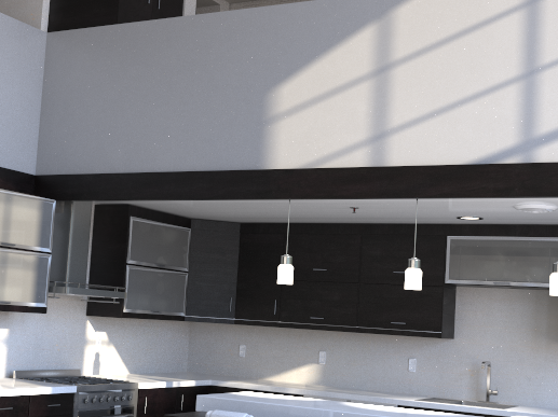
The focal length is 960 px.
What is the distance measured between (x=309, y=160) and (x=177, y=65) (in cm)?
126

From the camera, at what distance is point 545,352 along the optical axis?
7.54m

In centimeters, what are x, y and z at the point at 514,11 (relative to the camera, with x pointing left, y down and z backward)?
(-135, -114, -561)

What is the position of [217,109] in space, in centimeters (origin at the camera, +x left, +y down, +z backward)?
(42, -67, -646)

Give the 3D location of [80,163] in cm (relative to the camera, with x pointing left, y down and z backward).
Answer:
(145, -33, -694)

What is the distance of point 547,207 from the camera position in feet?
20.7

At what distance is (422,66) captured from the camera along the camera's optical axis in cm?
582

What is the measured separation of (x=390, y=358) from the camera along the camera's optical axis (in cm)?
811

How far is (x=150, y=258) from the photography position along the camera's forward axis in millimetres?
7863

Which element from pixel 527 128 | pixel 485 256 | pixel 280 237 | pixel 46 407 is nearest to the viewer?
pixel 527 128

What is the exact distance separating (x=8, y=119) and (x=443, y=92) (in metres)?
3.14

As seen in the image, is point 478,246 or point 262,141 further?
point 478,246

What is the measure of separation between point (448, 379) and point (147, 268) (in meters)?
2.63

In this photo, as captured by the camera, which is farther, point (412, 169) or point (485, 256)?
point (485, 256)

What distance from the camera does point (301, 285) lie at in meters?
8.21

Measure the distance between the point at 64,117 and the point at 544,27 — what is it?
3478 mm

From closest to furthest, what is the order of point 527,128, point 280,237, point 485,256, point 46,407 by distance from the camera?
point 527,128
point 46,407
point 485,256
point 280,237

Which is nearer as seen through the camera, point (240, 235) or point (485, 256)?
point (485, 256)

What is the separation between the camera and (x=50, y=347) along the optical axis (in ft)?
23.9

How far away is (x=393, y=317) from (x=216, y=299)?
1.61 meters

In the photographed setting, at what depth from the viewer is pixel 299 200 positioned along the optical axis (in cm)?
683

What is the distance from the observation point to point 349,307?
798cm

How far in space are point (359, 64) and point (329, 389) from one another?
3.05 meters
